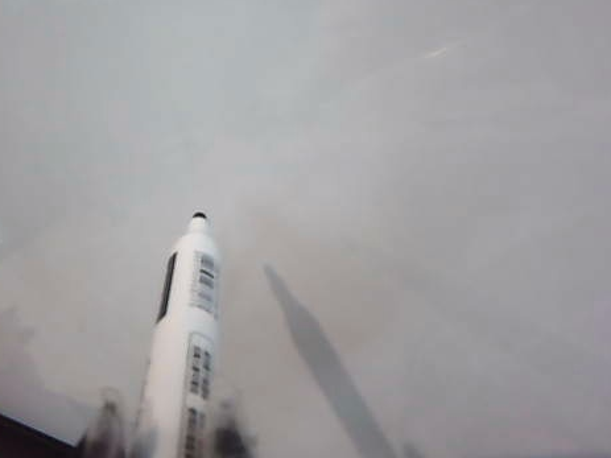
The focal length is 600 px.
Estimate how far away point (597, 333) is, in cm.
16.7
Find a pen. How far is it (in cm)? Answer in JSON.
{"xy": [186, 357], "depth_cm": 12.2}
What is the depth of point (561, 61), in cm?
13.8
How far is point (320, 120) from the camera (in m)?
0.184
